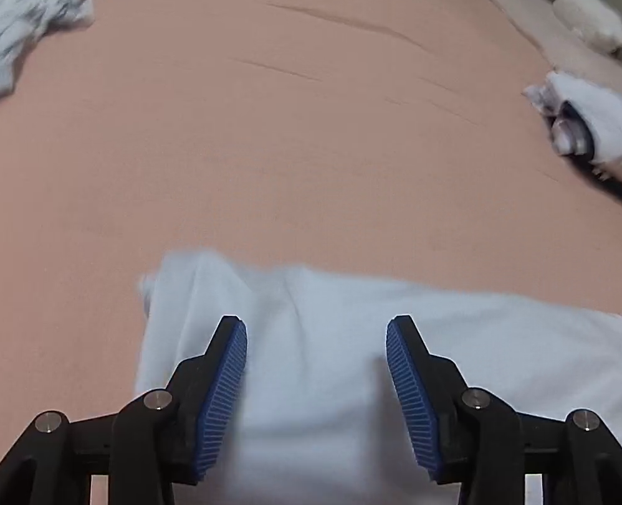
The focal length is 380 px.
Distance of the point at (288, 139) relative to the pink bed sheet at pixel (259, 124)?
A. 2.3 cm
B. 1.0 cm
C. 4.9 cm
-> A
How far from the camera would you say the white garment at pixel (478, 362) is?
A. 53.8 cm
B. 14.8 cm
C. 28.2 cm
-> B
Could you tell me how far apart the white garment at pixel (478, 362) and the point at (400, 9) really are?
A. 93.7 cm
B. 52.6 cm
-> B
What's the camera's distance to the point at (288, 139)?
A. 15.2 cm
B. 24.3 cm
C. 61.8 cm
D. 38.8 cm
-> B
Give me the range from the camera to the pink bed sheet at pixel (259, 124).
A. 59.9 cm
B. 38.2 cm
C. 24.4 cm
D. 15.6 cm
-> C
